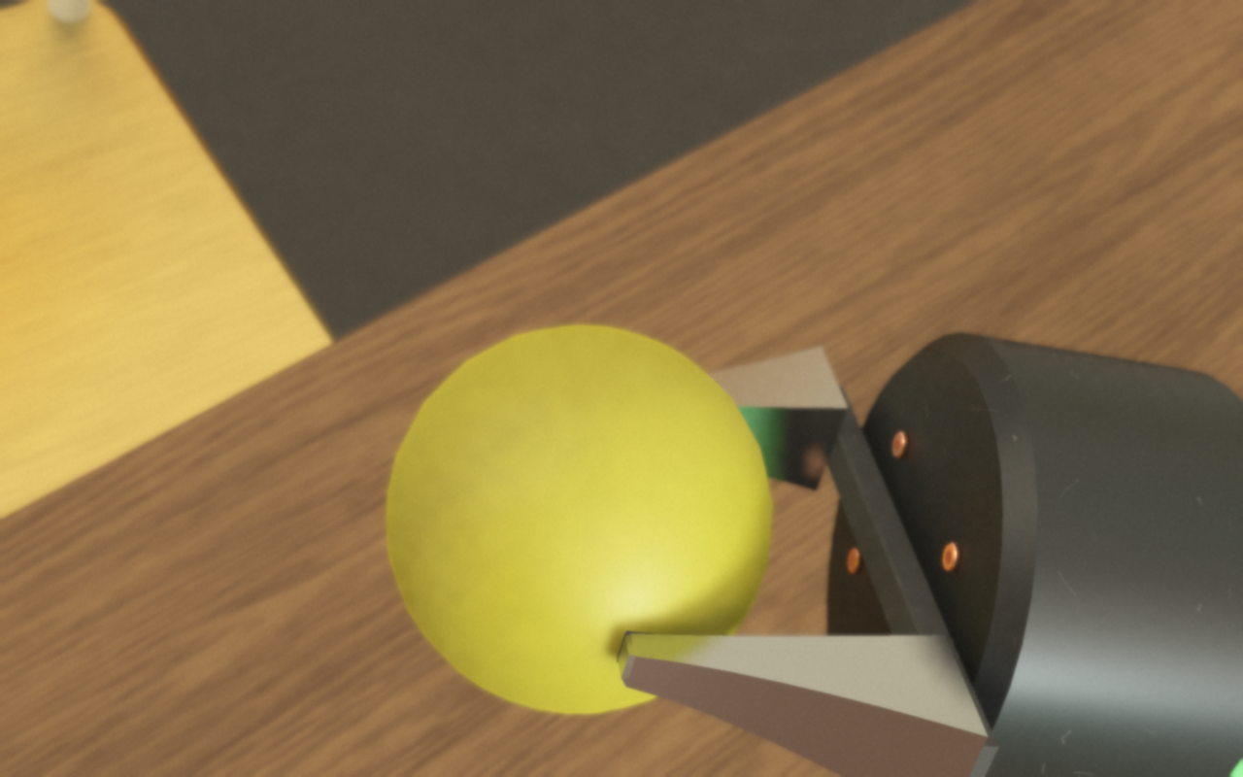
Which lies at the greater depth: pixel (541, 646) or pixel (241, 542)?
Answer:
pixel (241, 542)
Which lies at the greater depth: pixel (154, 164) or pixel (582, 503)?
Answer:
pixel (154, 164)
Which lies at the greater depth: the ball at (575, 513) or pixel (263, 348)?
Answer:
pixel (263, 348)
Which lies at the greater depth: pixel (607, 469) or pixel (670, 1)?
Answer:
pixel (670, 1)
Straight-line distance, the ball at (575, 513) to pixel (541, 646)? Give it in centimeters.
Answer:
2.3 cm
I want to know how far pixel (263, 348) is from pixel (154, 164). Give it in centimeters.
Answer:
16.0 cm
